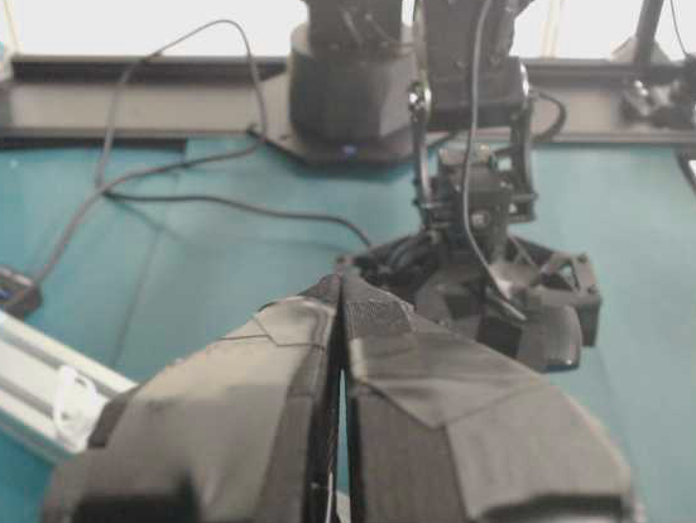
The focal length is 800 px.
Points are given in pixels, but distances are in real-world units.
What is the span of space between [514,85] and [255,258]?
0.29 meters

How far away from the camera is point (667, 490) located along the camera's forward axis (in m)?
0.47

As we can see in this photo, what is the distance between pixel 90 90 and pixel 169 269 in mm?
330

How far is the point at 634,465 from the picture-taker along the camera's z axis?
480mm

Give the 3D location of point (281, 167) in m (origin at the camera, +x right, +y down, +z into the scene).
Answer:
(-0.061, -0.086, 0.734)

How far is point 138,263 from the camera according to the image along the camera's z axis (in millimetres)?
623

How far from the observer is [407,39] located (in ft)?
2.33

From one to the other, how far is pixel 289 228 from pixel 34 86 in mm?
382

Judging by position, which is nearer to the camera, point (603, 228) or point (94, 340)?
point (94, 340)

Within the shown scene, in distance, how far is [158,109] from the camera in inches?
32.20

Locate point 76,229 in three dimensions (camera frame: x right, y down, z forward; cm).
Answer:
(-22.1, -2.6, 65.6)

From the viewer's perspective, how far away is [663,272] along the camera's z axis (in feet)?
2.05

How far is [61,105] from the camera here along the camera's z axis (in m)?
0.82

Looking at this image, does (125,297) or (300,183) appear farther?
(300,183)

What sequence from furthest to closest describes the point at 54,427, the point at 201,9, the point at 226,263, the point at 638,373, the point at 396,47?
1. the point at 201,9
2. the point at 396,47
3. the point at 226,263
4. the point at 638,373
5. the point at 54,427

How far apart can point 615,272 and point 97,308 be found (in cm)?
39.1

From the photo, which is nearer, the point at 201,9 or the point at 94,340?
the point at 94,340

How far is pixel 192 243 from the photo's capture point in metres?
0.64

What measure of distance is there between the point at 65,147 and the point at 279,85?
0.731 ft

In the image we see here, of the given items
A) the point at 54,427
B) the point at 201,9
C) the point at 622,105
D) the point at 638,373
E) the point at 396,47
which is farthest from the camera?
the point at 201,9

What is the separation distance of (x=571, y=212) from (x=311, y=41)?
0.901 ft

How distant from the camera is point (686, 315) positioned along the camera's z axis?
0.59 m

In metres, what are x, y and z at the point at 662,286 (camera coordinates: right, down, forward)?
(0.239, 0.019, 0.612)
